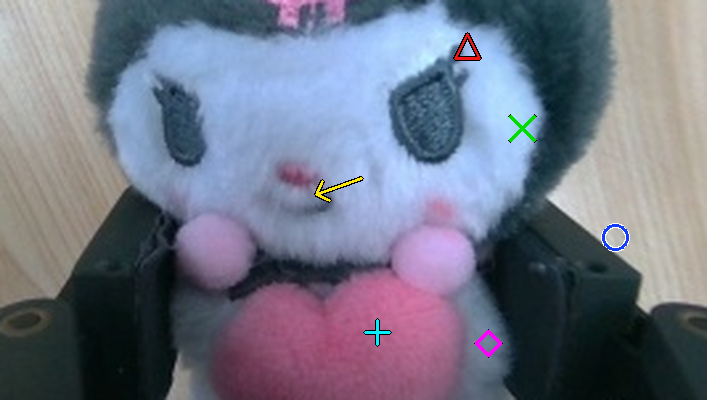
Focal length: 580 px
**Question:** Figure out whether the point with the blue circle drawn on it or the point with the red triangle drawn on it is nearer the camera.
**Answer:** the point with the red triangle drawn on it

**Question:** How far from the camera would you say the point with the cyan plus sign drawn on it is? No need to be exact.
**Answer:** 7 cm

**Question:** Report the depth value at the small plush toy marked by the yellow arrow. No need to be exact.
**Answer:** 7 cm

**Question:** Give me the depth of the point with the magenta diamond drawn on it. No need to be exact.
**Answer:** 8 cm

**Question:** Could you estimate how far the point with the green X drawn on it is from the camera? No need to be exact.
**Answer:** 7 cm

